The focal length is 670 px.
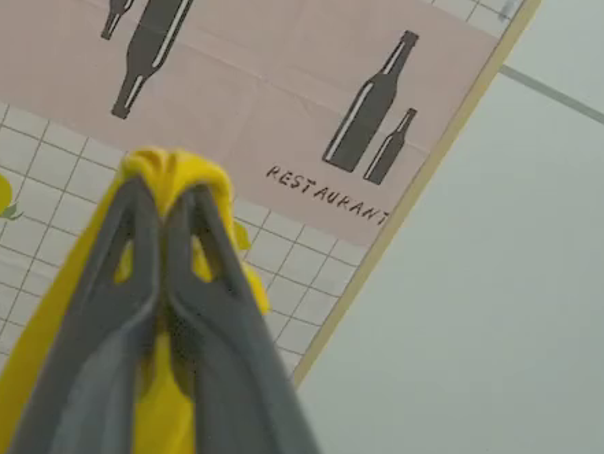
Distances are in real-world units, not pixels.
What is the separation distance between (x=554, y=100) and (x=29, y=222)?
810mm

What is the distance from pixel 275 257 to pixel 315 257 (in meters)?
0.053

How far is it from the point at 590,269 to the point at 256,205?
2.289ft

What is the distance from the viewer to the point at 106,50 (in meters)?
0.723

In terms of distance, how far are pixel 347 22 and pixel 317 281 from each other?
13.51 inches

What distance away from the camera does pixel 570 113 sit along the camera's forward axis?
1.147m

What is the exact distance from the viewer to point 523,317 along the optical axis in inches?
51.68

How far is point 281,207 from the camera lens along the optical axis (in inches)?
34.52

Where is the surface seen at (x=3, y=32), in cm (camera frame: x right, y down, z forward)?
(-32.5, -21.4, 68.0)

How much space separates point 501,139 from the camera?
3.724ft

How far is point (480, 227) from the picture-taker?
120.0cm

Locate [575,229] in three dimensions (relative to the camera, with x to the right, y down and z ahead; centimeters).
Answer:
(44.0, -0.1, 125.4)

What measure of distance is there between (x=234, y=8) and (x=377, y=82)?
19.7 centimetres

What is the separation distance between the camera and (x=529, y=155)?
116.3cm

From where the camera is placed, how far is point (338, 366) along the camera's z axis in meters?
1.254

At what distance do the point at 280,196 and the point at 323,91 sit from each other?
143 mm

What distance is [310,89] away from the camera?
81.6cm

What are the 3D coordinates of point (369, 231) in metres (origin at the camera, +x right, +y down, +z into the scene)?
(0.081, 0.003, 0.924)
